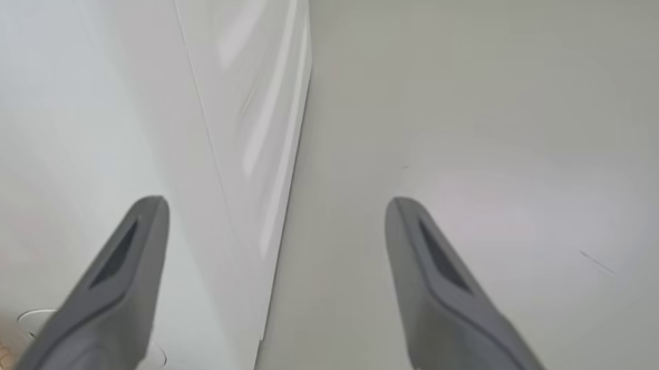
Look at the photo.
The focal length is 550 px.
<question>Based on this photo, what's the distance between the spot at pixel (601, 202) and the spot at pixel (511, 137), in m?</question>
<answer>0.121</answer>
<question>Please identify which of the spot at pixel (90, 179) and the spot at pixel (378, 330) is nearest the camera.</question>
<answer>spot at pixel (90, 179)</answer>
<question>Which of these is closer to the viewer: the spot at pixel (555, 323) or the spot at pixel (601, 202)?</question>
<answer>spot at pixel (555, 323)</answer>
